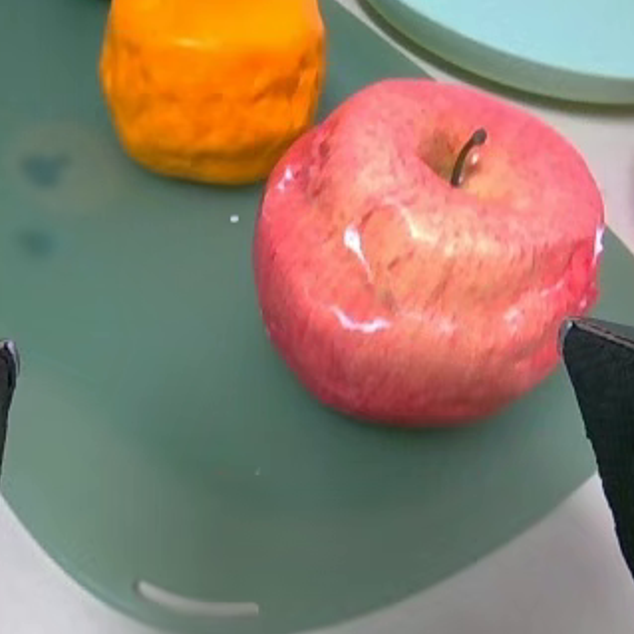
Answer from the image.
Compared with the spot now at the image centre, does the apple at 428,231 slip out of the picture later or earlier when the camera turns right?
Later
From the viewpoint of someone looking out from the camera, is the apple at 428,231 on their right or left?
Right
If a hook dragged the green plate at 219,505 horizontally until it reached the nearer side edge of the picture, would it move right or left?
Left
